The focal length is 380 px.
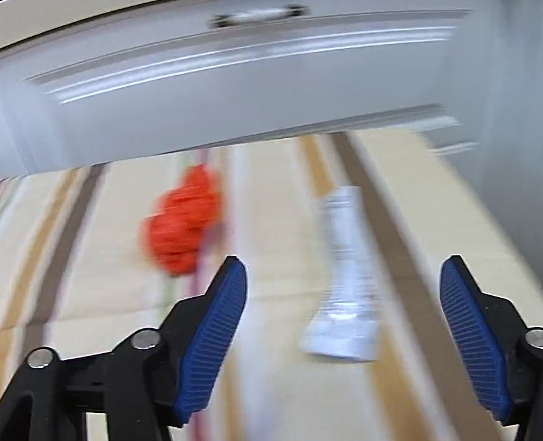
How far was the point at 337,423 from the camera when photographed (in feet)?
0.624

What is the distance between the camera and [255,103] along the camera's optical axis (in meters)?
0.526

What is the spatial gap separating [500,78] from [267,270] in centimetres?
56.5

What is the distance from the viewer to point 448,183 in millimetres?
329

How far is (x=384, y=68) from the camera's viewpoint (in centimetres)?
52.3

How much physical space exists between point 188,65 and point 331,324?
39.5 centimetres

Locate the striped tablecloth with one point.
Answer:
(0, 326)

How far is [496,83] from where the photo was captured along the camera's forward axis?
567 mm

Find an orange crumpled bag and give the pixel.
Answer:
[184,227]

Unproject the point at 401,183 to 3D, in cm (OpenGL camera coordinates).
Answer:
(11.8, 3.3, -33.7)

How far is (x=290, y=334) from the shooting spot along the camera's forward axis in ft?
0.784

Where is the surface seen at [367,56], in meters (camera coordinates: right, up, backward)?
(0.134, 0.236, -0.507)

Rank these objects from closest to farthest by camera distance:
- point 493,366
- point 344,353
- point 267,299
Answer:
point 493,366 < point 344,353 < point 267,299

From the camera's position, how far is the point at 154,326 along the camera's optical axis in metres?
0.254

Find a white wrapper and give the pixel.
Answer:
[343,289]

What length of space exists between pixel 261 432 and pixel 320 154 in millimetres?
279

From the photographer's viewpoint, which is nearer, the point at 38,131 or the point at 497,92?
the point at 38,131

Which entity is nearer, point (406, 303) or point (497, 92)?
point (406, 303)

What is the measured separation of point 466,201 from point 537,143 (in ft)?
1.184

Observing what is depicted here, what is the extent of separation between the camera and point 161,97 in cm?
49.4
